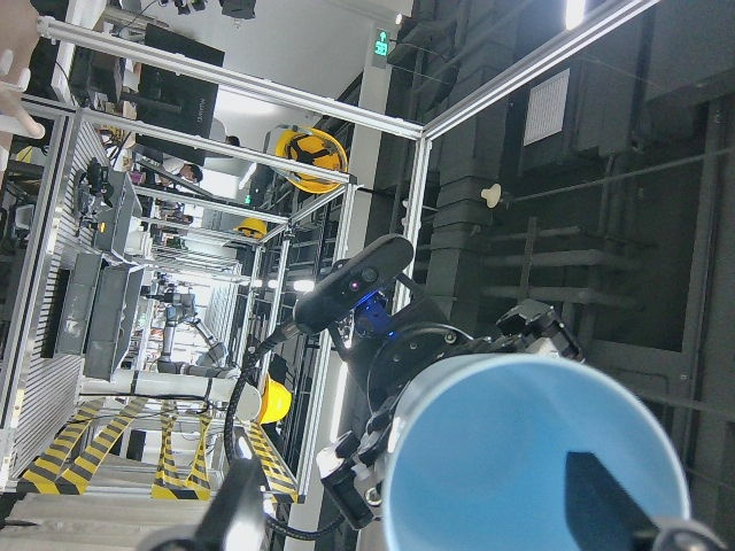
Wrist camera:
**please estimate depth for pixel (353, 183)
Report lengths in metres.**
1.922 metres

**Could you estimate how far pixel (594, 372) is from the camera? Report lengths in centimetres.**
18.3 centimetres

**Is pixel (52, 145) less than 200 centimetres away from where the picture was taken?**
Yes

